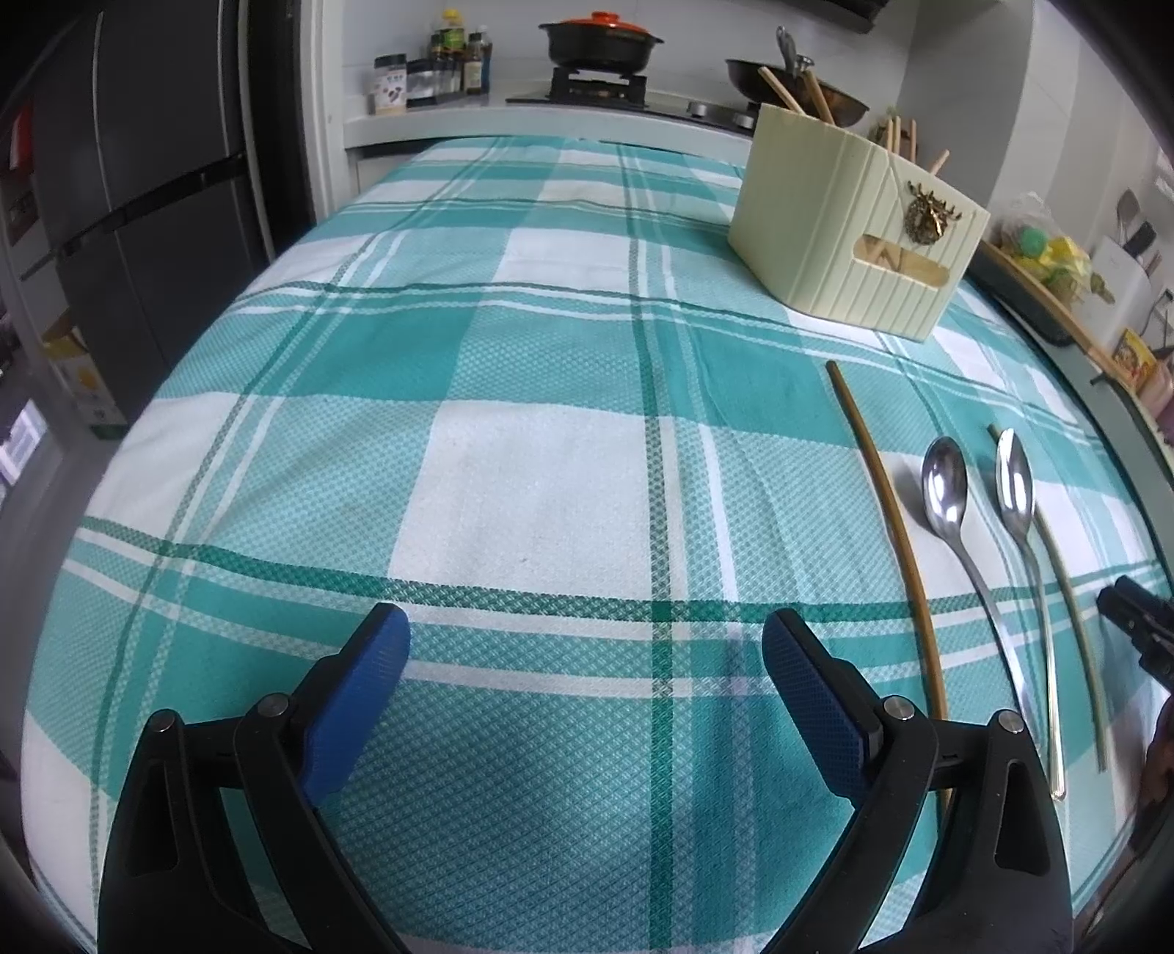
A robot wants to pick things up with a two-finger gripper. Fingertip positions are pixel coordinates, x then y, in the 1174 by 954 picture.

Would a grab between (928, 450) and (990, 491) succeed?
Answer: No

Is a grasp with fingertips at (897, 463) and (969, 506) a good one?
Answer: Yes

